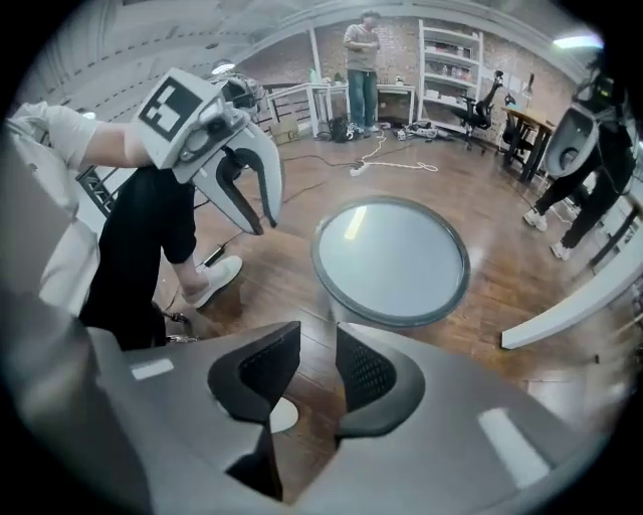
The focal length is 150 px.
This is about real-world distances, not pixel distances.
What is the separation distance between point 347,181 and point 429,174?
1.929 feet

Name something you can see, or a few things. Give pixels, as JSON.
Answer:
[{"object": "person", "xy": [360, 61]}]

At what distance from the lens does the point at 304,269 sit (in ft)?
1.664

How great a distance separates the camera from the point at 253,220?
160 mm

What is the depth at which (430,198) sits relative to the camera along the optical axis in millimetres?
669

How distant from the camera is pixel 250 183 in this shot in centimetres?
103.2

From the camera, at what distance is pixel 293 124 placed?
64.86 inches

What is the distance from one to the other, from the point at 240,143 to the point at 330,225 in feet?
0.547

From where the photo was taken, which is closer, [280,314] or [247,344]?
[247,344]

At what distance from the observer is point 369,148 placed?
1215 millimetres

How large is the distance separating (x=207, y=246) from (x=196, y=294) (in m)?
0.314

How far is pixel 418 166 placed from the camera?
2.994 feet

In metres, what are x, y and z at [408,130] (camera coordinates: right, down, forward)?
(1.133, -1.598, 1.498)

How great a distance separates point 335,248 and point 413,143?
1883 millimetres

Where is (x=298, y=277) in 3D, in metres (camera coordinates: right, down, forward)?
(-0.075, 0.080, 0.490)

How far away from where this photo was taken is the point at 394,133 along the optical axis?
149.9 centimetres

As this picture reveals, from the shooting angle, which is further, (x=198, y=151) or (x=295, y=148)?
(x=295, y=148)

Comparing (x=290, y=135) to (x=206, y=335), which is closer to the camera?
(x=206, y=335)
